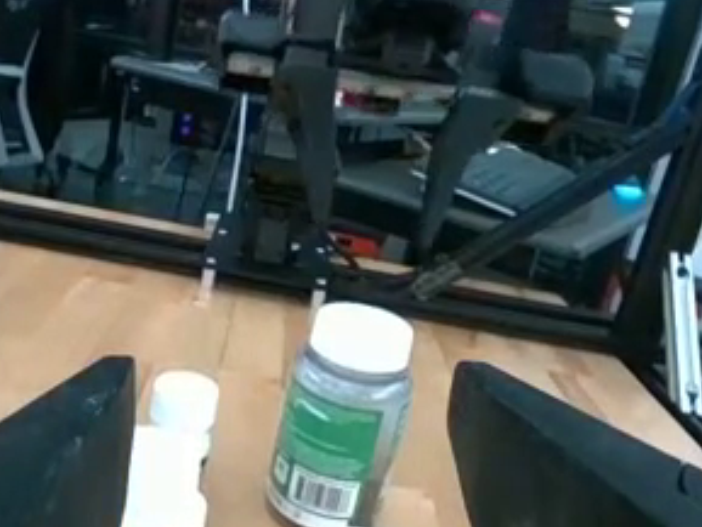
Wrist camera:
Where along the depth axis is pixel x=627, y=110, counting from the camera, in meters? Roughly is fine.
approximately 3.96 m
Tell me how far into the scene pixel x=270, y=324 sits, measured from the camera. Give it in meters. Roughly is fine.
approximately 0.69 m
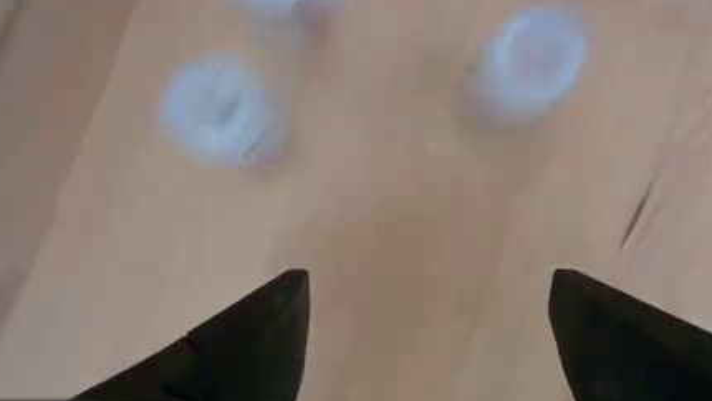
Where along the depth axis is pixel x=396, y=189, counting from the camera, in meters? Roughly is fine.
approximately 0.24 m
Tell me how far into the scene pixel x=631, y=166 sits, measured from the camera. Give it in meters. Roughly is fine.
approximately 0.24 m
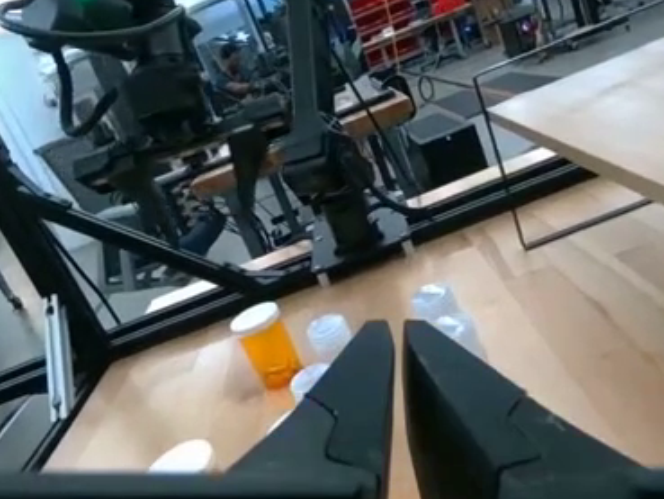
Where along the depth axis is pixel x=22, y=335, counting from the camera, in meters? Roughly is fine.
approximately 3.56 m
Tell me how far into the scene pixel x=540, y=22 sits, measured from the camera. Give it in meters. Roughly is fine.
approximately 4.41 m
